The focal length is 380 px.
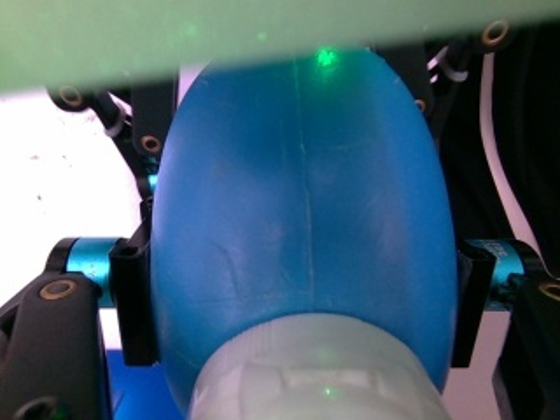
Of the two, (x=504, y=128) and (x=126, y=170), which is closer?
(x=126, y=170)

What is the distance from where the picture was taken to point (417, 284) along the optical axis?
6.5 cm

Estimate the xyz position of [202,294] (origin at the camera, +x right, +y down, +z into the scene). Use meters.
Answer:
(-0.013, 0.014, 0.063)

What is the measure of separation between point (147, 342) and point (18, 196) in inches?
10.58

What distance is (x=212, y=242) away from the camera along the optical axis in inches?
2.48

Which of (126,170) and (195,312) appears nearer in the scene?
(195,312)

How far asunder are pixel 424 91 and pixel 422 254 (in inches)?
1.64

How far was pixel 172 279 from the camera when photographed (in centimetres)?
6.5

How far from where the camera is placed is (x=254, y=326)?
0.06 meters

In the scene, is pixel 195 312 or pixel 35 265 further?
pixel 35 265

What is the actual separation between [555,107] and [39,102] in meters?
0.38

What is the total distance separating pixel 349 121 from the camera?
0.07 metres

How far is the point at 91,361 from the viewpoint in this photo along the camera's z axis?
5.3 cm

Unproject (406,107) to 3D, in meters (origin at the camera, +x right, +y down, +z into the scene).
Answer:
(0.022, -0.018, 0.070)

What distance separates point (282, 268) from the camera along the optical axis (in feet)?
0.20

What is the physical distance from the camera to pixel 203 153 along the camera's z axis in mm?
65

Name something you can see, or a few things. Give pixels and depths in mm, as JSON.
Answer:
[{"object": "blue bottle", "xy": [300, 217], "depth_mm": 63}]

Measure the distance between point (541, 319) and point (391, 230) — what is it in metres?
0.03
